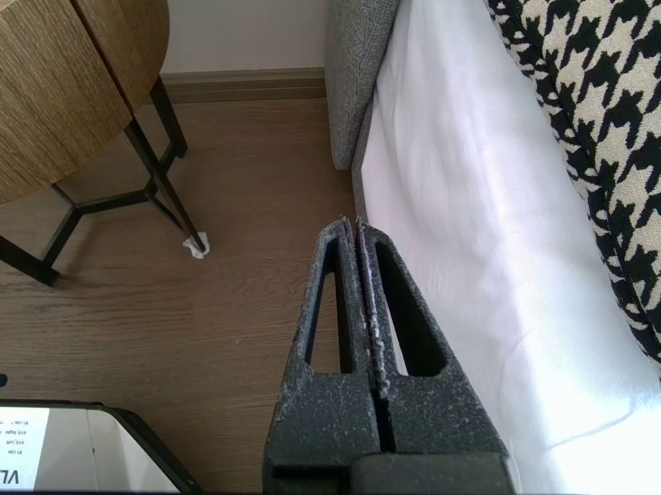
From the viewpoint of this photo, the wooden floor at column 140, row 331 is seven hundred sixty-five millimetres away.
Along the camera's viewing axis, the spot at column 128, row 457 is four hundred fifty millimetres out.
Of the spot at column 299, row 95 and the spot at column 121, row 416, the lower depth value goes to the spot at column 121, row 416.
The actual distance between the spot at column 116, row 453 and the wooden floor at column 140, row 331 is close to three hundred forty millimetres.
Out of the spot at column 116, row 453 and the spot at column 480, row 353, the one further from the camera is the spot at column 116, row 453.
